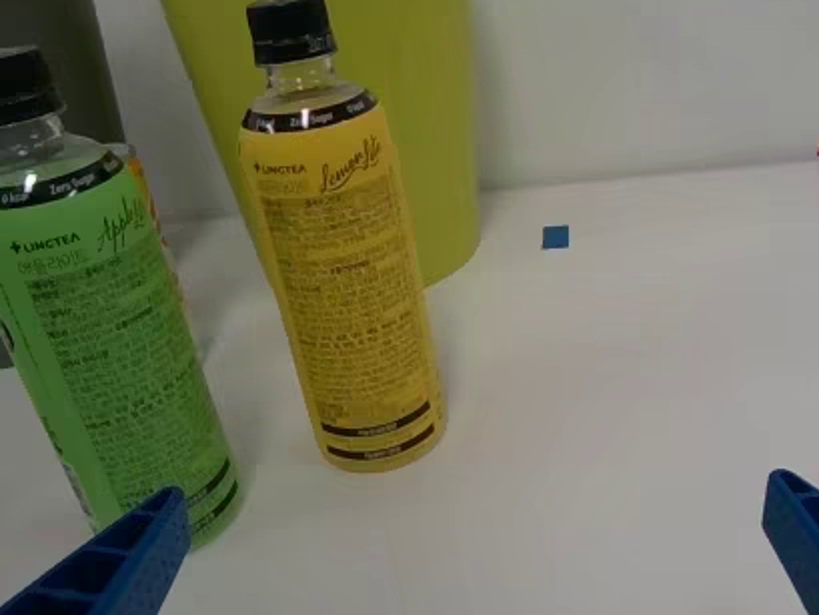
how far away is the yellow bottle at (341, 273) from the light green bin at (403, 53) They're about 7.2 inches apart.
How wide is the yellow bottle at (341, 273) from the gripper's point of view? roughly 2.3 inches
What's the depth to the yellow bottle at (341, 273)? It's 12.4 inches away.
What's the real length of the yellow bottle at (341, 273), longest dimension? I make the yellow bottle at (341, 273) about 8.1 inches.
